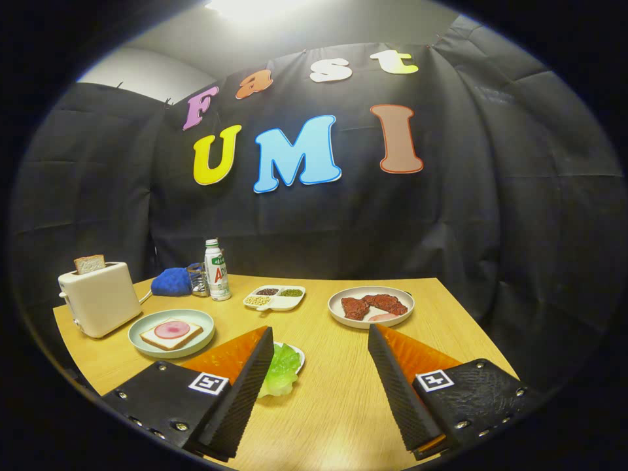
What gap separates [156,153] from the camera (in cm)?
82.8

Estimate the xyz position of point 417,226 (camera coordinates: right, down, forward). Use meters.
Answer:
(0.296, -0.034, 0.568)

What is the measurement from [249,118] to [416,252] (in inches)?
32.56

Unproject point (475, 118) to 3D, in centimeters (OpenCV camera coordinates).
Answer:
(45.3, -39.7, 38.4)

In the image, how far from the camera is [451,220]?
52.8 centimetres

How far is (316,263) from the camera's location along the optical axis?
65.5 centimetres

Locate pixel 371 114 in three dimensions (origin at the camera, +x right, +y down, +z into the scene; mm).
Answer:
(172, -438, 551)

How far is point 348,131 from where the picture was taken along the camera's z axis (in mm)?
591

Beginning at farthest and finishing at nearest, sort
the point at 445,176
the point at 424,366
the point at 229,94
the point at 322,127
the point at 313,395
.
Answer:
the point at 229,94
the point at 322,127
the point at 445,176
the point at 313,395
the point at 424,366

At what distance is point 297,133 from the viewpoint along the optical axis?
25.63 inches

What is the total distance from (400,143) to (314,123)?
291mm

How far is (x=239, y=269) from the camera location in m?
0.745

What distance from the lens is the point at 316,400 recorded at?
0.161 m

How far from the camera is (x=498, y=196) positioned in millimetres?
433

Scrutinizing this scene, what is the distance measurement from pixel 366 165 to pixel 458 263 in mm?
431

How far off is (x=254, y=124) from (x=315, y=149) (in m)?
0.308

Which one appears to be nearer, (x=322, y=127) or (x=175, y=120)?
(x=322, y=127)

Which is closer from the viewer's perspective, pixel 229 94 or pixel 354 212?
pixel 354 212

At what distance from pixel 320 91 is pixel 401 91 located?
29.2 centimetres

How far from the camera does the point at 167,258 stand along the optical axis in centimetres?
91.5

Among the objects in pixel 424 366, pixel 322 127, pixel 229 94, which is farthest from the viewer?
pixel 229 94

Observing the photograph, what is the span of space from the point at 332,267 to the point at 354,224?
16.5cm

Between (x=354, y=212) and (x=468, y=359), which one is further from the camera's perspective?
(x=354, y=212)
